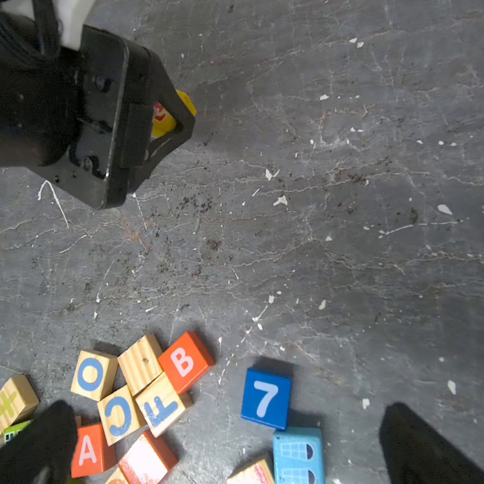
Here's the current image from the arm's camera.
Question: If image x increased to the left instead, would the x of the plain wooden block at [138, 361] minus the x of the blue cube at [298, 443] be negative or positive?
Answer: positive

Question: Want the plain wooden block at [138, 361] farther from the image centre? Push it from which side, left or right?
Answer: right

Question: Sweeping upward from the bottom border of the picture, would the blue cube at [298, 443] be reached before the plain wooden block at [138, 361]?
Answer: yes

